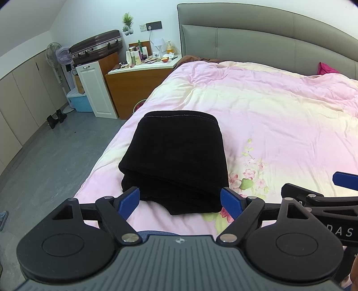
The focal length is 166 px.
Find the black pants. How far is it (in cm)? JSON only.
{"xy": [176, 156], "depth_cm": 34.1}
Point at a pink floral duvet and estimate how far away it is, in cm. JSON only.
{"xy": [279, 125], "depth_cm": 49.2}
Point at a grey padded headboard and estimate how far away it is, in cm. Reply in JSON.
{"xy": [257, 38], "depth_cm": 93.2}
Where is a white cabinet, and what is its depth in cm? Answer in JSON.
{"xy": [96, 89], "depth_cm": 168.0}
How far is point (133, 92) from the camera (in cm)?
154.5
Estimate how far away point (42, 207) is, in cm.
107.4
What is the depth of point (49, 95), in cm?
198.0
